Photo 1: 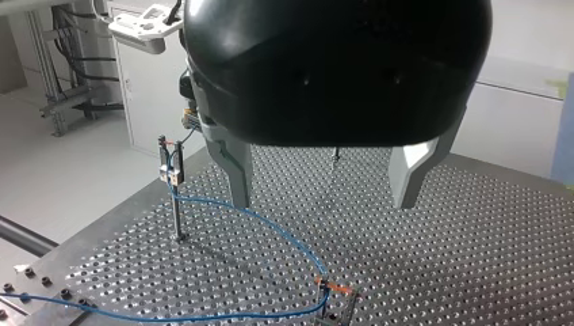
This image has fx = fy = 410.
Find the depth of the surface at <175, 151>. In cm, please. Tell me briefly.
Close to 53.5cm.
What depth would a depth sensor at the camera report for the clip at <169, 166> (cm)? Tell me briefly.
The clip at <169, 166> sits about 55.8cm away.
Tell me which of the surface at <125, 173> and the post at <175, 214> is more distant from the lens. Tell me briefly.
Probably the surface at <125, 173>.
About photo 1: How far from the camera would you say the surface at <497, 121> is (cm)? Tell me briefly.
Somewhere near 125.6cm.
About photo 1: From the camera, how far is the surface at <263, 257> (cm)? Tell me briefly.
I'd say 60.5cm.
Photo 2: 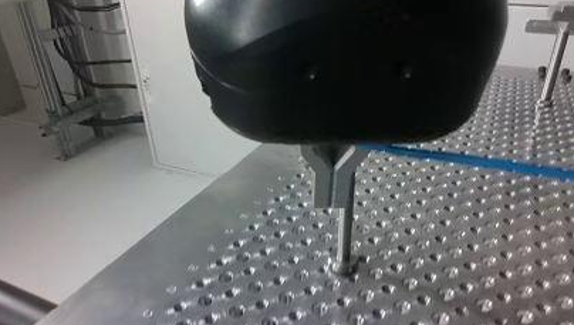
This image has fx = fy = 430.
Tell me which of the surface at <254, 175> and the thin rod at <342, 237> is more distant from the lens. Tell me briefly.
The surface at <254, 175> is the farther one.
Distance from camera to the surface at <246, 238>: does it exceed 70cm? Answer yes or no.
No.
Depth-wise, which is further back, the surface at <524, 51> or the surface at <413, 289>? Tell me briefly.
That's the surface at <524, 51>.
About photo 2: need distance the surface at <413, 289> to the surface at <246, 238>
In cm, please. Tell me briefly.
Looks like 11.2cm.
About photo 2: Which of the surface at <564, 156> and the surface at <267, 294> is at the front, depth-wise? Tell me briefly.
The surface at <267, 294>, I think.
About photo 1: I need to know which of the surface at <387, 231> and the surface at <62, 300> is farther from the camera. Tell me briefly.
The surface at <387, 231> is farther.
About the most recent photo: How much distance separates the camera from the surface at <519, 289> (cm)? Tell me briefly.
Looks like 24.4cm.
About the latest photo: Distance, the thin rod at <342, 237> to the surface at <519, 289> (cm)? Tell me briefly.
About 10.5cm, straight-line.
